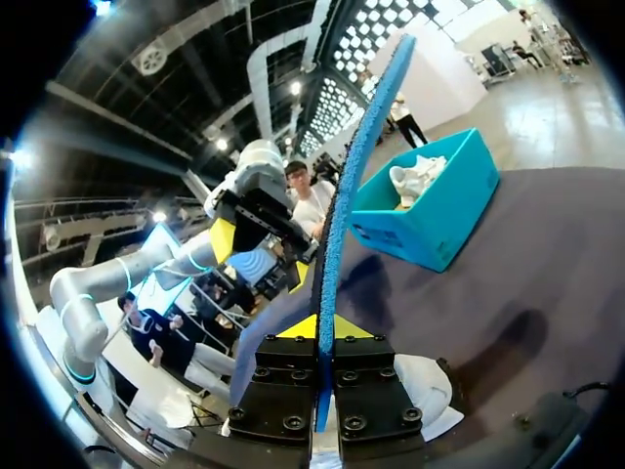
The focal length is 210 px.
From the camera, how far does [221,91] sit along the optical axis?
380.6 cm

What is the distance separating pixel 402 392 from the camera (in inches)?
2.16

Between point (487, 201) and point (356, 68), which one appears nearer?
point (487, 201)

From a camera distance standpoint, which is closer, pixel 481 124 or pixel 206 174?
pixel 481 124

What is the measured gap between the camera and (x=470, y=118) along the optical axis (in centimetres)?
314.9

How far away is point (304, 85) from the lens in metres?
5.697

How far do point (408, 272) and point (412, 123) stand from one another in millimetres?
3827

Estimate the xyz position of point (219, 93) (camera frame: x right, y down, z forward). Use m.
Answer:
(-2.802, -3.846, 3.822)

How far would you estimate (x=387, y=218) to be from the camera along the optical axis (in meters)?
0.350

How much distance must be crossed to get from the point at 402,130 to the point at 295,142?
463.6cm

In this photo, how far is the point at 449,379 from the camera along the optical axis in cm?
13.5

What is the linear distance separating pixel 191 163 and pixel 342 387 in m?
7.222

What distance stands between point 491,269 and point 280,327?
597mm

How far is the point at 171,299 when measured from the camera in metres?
1.632

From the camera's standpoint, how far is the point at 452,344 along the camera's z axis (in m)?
0.208

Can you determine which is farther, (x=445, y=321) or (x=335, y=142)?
(x=335, y=142)

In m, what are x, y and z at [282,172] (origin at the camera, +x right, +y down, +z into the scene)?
(-0.076, -0.119, 0.342)

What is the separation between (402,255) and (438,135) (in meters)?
4.805

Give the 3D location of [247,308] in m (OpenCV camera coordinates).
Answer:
(-1.497, 1.295, 3.568)

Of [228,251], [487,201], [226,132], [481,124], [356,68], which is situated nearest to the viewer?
[228,251]

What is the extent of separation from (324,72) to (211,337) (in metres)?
7.897

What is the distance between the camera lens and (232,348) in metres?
2.862

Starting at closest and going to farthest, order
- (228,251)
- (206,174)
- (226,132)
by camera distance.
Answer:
(228,251) → (226,132) → (206,174)
